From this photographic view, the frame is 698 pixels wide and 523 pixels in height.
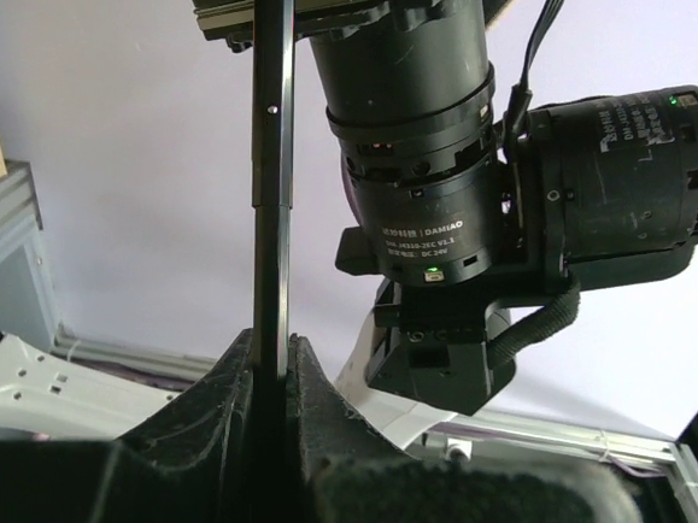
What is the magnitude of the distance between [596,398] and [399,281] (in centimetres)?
63.1

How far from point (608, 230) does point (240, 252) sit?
51.9 centimetres

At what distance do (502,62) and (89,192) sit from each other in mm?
506

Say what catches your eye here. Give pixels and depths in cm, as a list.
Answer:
- thin black shaft (271,181): 10.4 cm

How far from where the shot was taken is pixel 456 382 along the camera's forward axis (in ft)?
0.78

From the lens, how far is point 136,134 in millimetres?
584

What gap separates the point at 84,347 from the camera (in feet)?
2.51

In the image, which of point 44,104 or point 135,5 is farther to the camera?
point 44,104

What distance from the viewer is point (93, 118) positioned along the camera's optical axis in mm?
579

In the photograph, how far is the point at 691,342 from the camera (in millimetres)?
672

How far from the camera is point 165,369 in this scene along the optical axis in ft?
2.50

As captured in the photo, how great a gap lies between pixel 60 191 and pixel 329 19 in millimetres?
628

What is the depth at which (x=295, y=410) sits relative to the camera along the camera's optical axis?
9.0 cm

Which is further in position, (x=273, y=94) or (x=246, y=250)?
(x=246, y=250)

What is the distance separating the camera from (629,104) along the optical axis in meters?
0.20

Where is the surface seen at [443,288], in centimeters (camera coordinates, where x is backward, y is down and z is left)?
(-22.9, 1.2, -4.0)

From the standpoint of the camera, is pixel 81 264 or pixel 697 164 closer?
pixel 697 164

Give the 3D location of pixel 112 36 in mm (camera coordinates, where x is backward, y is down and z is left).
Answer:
(-525, -239, 251)
